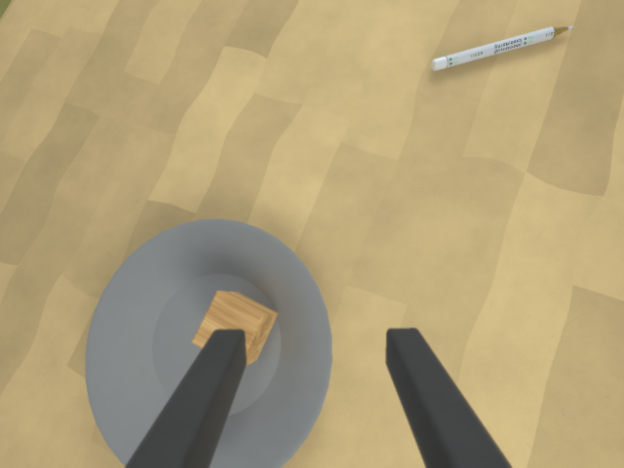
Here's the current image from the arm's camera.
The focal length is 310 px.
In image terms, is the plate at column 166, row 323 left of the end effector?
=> Yes.
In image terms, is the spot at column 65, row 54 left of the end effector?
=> Yes.
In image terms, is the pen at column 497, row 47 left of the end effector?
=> No.
